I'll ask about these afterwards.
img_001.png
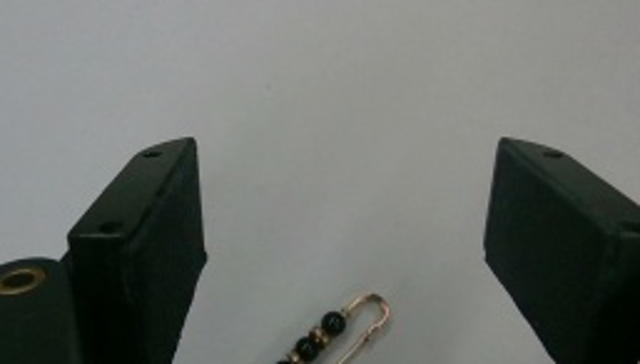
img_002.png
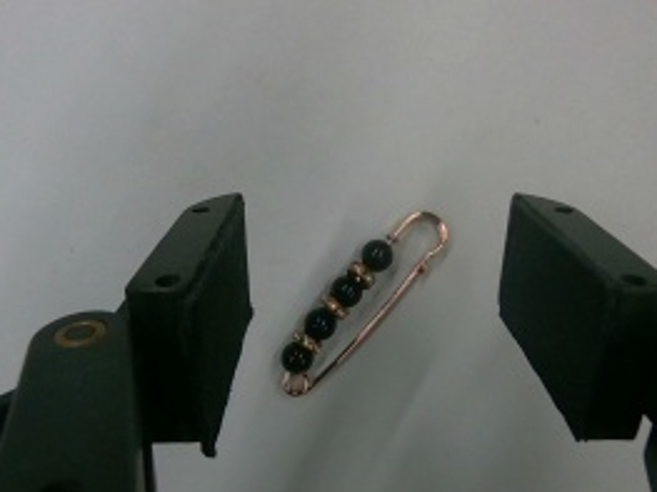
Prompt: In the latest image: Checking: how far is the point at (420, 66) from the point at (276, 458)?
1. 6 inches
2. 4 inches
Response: 2.

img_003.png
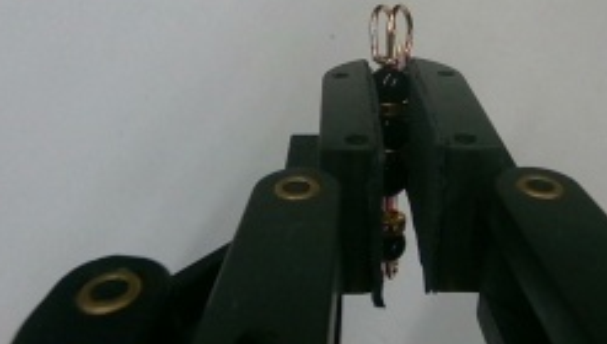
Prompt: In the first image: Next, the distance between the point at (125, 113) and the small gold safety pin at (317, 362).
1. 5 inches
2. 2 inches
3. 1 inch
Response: 1.

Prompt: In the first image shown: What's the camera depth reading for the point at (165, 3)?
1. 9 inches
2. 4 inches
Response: 1.

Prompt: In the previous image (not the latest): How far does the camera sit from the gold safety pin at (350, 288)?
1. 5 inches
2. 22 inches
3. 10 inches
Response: 1.

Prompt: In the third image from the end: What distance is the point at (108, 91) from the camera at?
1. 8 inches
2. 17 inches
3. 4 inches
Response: 1.

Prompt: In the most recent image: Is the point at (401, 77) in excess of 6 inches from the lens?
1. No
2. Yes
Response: 1.

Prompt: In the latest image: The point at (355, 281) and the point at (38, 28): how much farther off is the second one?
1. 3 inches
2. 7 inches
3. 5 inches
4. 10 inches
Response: 3.

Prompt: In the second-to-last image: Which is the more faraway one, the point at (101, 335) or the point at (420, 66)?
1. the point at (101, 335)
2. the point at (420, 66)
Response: 2.

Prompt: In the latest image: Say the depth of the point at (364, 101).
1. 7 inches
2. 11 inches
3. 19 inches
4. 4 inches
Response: 4.

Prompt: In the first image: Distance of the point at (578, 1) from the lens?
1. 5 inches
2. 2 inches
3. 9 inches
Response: 3.

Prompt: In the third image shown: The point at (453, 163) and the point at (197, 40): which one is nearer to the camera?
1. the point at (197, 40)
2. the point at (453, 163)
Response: 2.

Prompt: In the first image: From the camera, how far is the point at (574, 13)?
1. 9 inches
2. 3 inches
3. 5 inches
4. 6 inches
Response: 1.

